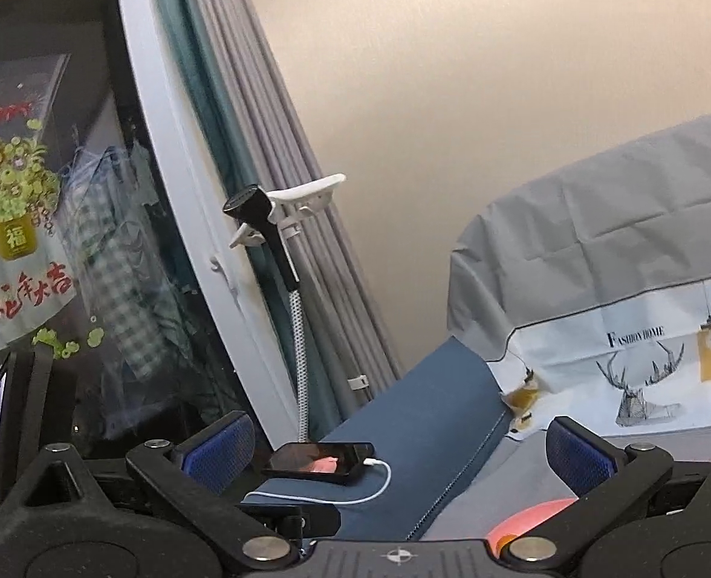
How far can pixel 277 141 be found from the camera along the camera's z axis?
49.60 inches

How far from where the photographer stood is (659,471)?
0.223ft

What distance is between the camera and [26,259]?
1070 mm

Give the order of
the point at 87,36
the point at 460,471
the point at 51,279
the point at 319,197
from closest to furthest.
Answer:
the point at 460,471 → the point at 319,197 → the point at 51,279 → the point at 87,36

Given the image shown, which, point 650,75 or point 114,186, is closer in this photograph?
point 650,75

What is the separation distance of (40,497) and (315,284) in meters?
1.031

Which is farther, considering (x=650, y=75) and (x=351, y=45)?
(x=351, y=45)

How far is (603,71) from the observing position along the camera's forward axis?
76.6 centimetres

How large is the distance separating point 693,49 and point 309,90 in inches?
41.55

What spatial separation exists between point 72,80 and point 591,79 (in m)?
1.616

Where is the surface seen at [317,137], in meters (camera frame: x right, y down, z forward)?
(-0.123, -0.463, 1.335)

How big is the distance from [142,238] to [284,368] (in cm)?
75.8

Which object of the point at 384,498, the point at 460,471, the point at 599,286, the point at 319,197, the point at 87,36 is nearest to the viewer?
the point at 384,498

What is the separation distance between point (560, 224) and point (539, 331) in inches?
8.39

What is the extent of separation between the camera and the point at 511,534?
0.471 metres

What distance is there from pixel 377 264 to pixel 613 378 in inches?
30.41

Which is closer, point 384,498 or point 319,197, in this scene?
point 384,498

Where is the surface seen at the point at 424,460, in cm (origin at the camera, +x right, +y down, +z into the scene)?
(9.7, 24.7, 61.5)

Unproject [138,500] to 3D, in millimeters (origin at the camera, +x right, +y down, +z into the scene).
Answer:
(-46, 43, 79)

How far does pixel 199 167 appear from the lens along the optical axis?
1276 mm

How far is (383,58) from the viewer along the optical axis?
1113 mm

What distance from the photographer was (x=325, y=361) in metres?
1.161

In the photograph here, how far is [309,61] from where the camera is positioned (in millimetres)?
1259
